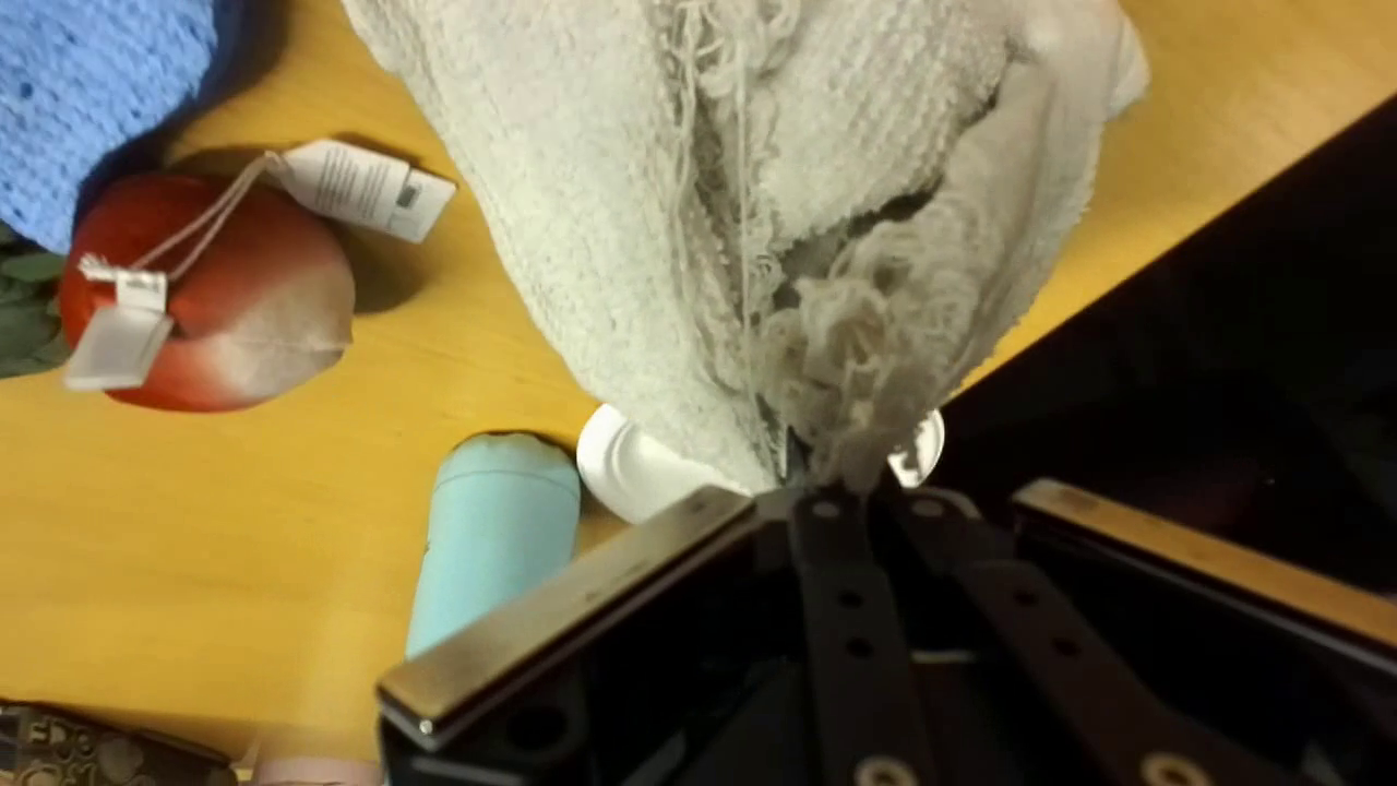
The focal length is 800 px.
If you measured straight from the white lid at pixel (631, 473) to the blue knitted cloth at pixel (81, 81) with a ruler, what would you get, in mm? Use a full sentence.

The straight-line distance between the white lid at pixel (631, 473) and the blue knitted cloth at pixel (81, 81) is 262 millimetres.

